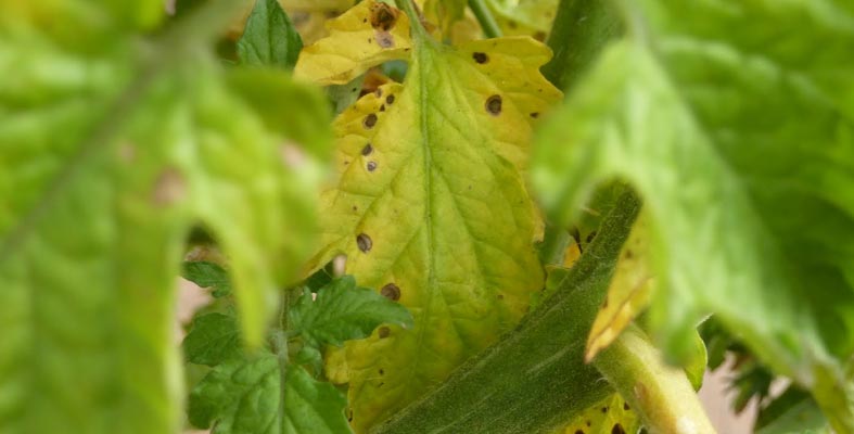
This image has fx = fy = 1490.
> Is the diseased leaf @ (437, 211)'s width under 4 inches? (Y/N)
Y.
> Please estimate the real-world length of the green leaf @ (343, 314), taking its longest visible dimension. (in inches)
Approximately 1.0 inches.
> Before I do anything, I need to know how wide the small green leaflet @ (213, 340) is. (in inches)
Approximately 0.5 inches.
